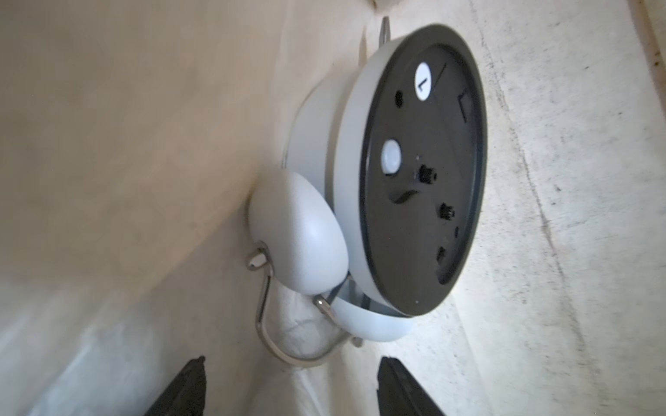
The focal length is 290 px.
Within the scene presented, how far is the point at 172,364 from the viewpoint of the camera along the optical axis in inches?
4.58

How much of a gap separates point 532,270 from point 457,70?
0.288 meters

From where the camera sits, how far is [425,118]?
0.493 feet

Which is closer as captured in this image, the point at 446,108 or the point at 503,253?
the point at 446,108

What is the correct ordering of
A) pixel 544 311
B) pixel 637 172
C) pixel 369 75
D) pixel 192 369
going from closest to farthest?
pixel 192 369 < pixel 369 75 < pixel 637 172 < pixel 544 311

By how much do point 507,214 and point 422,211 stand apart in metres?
0.266

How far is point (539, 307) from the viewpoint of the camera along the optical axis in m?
0.375

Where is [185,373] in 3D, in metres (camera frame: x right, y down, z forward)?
(-0.042, 0.044, 0.080)

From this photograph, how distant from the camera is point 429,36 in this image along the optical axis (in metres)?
0.145

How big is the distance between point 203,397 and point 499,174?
0.370 metres

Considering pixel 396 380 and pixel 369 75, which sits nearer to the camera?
pixel 396 380

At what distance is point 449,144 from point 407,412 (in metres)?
0.133

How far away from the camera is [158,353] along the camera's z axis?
113 mm

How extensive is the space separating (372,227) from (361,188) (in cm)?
1.6

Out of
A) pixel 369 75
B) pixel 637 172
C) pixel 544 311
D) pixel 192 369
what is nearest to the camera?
pixel 192 369

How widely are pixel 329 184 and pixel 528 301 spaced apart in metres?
0.350

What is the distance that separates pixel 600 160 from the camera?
0.329 m

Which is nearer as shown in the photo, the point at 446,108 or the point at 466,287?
the point at 446,108

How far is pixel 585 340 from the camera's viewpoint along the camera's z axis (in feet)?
1.198

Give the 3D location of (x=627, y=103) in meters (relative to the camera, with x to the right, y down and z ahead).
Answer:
(0.273, -0.093, 0.314)

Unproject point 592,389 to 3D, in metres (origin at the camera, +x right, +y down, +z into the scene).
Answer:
(0.286, 0.188, 0.374)

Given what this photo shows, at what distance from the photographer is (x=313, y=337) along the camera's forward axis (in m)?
0.170

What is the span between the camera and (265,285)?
151 mm
